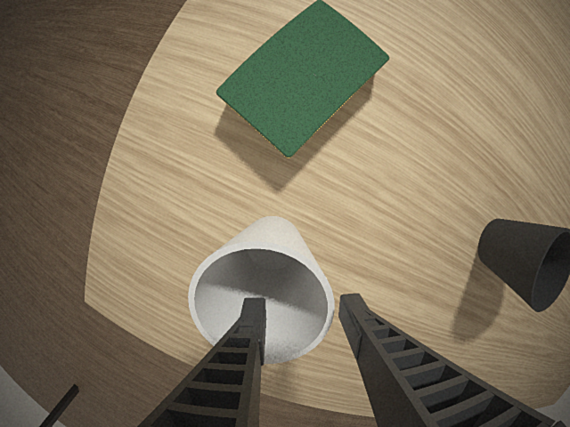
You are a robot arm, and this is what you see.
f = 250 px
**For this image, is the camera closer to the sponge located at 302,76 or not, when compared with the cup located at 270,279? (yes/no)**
yes

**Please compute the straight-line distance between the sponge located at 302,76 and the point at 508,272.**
0.219 metres

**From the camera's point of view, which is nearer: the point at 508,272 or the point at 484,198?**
the point at 508,272

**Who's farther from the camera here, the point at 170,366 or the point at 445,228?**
the point at 170,366

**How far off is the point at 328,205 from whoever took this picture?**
0.192 metres

